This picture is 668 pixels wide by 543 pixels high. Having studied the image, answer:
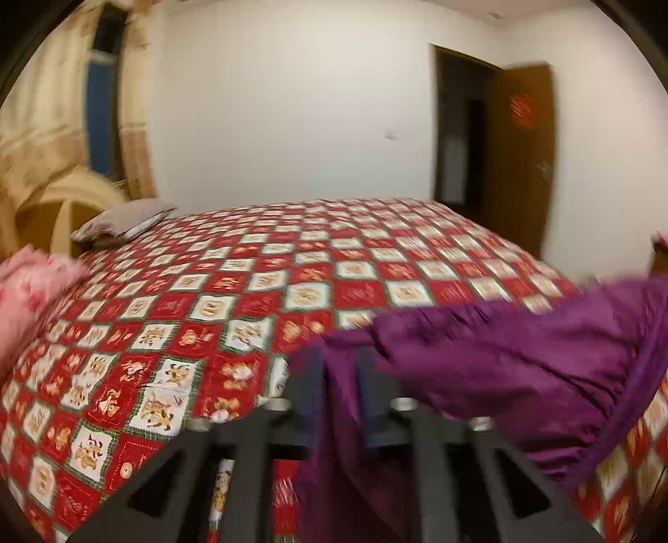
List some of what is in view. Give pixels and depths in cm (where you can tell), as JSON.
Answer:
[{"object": "grey pillow", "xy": [121, 219], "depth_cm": 86.9}, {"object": "purple quilted jacket", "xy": [522, 359]}, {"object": "pink blanket", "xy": [29, 288]}]

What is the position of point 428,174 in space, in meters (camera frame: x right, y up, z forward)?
(0.865, 1.067, 2.139)

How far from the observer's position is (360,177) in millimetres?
2074

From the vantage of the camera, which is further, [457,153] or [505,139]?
[457,153]

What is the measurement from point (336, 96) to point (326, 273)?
1.93m

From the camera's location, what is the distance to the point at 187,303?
0.46 metres

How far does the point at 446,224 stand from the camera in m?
0.88

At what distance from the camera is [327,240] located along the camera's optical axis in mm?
737

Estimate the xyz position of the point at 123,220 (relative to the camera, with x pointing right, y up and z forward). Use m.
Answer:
(-1.018, 0.323, 0.879)

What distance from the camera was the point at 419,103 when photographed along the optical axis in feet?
5.87

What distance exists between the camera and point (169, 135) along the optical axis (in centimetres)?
155.2

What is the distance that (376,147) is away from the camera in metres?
1.97

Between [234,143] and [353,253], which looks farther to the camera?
[234,143]

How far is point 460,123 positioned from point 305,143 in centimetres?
308.4

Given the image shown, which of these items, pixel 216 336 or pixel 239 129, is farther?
pixel 239 129

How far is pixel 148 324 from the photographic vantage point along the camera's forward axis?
39.4 cm

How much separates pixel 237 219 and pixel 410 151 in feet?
5.69

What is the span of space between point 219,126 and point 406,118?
5.231 ft
